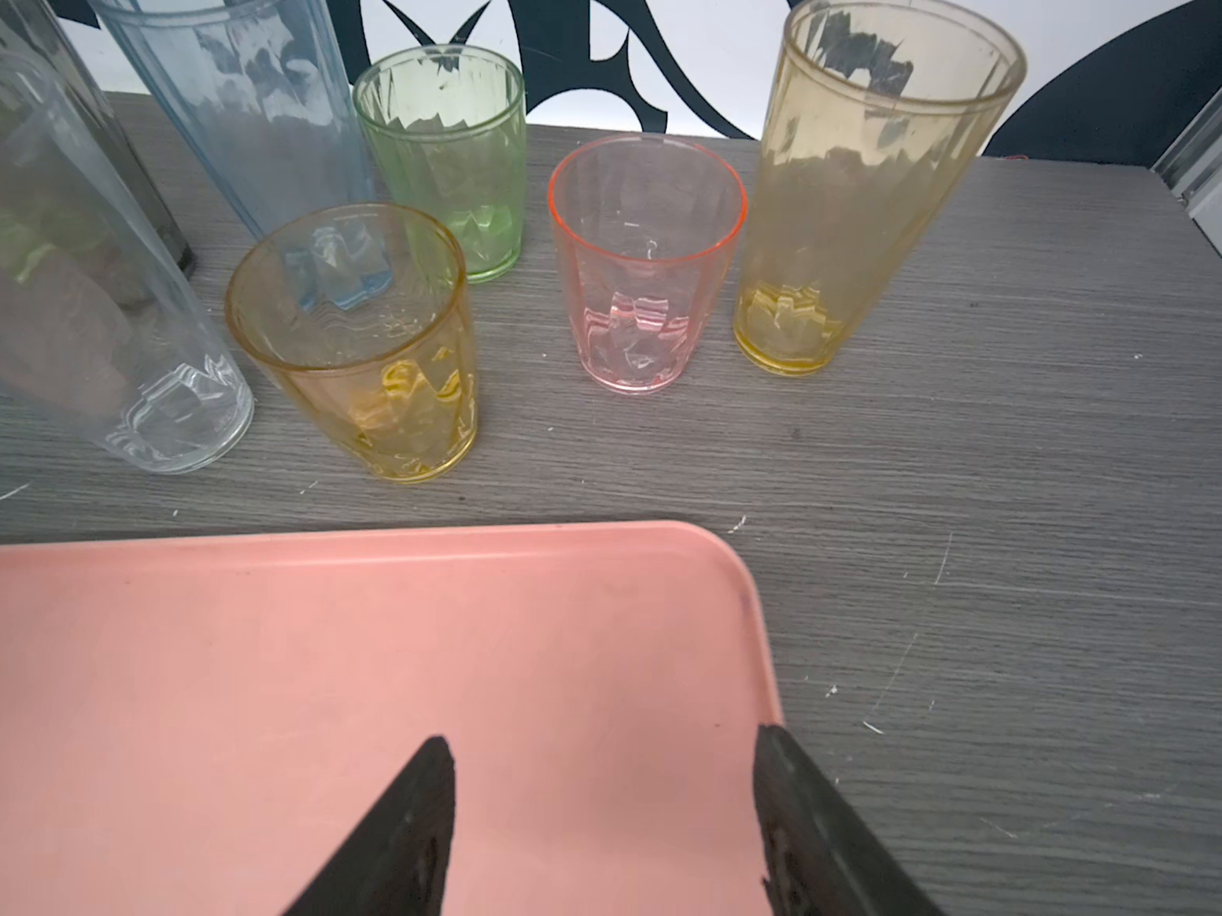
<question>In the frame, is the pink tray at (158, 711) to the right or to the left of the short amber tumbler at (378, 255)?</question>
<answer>Left</answer>
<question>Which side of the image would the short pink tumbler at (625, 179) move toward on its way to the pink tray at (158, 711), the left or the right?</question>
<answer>Left</answer>
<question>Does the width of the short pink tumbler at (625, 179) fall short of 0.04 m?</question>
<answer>No</answer>
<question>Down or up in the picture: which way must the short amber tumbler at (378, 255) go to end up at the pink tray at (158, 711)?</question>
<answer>Down</answer>
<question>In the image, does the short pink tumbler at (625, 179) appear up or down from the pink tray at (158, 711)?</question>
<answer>Up</answer>
